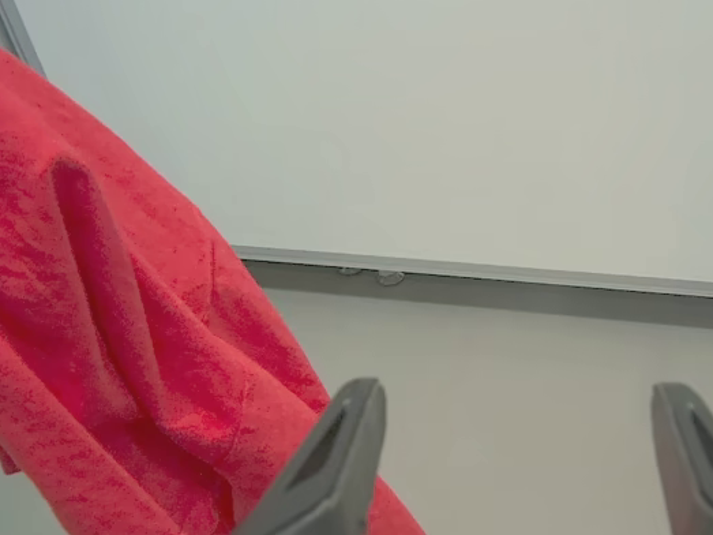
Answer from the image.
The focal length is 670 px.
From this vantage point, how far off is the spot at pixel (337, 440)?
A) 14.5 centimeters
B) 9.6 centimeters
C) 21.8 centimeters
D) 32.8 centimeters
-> B
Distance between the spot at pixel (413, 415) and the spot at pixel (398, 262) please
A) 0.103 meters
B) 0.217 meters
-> B
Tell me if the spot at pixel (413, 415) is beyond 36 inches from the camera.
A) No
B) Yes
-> A
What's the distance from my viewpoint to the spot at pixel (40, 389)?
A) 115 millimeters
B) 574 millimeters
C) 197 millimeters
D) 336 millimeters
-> C
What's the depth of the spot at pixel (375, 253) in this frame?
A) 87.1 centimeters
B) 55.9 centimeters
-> A
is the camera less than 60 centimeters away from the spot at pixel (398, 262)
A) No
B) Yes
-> A
